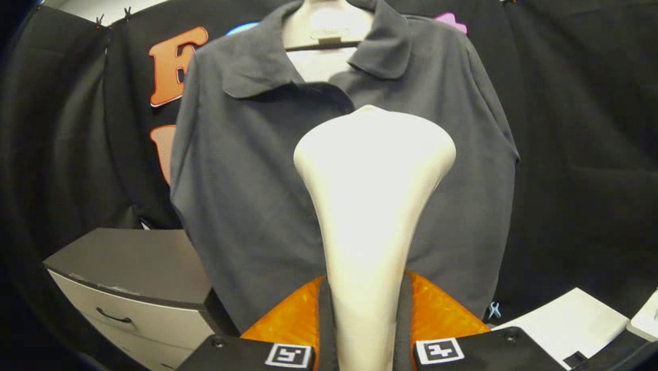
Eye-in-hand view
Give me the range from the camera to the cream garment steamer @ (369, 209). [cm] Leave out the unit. 12.6
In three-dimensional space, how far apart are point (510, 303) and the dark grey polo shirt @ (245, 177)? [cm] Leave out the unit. 152.9
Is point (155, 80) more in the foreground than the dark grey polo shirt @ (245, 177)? nope
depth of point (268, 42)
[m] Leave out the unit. 0.257
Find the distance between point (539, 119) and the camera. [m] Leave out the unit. 0.864
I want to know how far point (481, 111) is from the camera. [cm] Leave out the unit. 26.7
